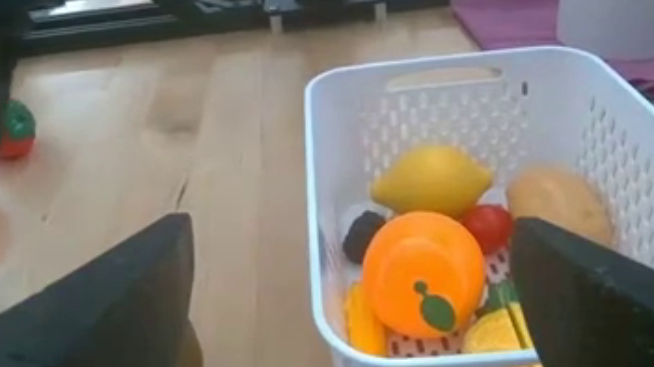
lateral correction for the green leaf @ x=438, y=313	right
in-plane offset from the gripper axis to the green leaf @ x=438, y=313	right by 4.6 cm, down by 9.7 cm
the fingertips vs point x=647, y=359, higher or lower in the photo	higher
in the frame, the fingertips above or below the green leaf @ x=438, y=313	above
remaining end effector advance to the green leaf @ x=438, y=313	11.6 cm
